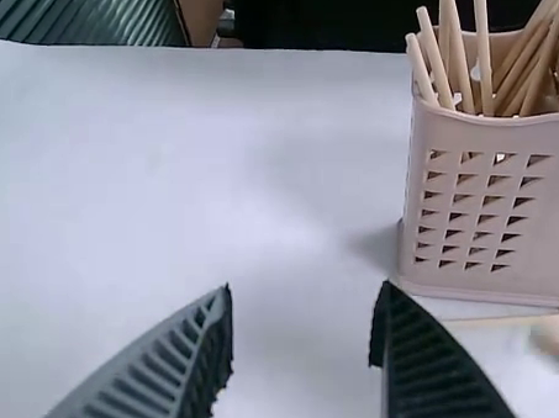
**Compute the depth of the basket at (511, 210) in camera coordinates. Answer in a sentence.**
The camera depth at the basket at (511, 210) is 0.298 m.

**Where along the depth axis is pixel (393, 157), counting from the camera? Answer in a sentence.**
The camera is separated from pixel (393, 157) by 0.445 m.

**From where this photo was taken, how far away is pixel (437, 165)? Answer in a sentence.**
Pixel (437, 165) sits 0.284 m from the camera.

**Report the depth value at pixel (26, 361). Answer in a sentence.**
Pixel (26, 361) is at a depth of 0.373 m.

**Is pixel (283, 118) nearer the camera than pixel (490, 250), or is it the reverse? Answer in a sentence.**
When pixel (283, 118) and pixel (490, 250) are compared by distance to the camera, the closer is pixel (490, 250).

